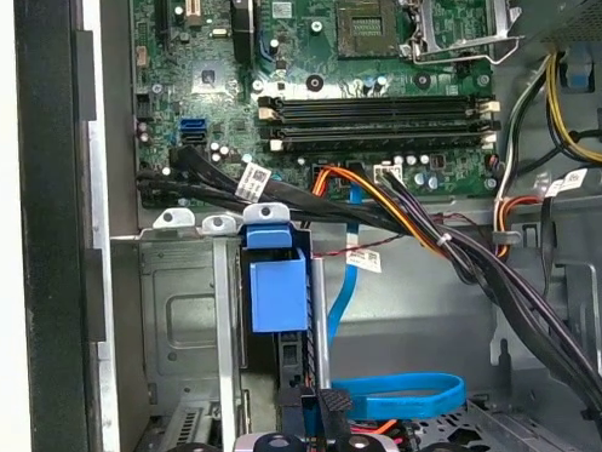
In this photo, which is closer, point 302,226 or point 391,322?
point 302,226

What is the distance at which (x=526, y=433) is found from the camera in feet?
0.992

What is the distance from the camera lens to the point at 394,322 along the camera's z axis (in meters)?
0.349

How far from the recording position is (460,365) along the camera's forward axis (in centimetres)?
35.2

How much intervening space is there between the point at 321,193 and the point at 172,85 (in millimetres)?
127

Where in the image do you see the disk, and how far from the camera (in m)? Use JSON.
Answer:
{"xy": [276, 292], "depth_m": 0.180}

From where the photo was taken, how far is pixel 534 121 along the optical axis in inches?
13.90

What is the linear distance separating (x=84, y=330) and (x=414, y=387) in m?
0.142

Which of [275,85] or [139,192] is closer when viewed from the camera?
[139,192]

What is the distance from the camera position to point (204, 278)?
329 mm

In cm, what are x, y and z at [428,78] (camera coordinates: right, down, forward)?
(8.8, -10.2, 33.6)

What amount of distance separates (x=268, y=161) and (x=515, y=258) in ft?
0.561

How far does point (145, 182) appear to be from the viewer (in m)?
0.288

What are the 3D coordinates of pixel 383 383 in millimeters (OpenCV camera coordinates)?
(37, 71, 217)

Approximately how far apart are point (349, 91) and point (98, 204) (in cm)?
21.4

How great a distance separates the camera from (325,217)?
10.58 inches

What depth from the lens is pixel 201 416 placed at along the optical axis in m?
0.301

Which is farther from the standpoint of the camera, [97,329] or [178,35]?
[178,35]
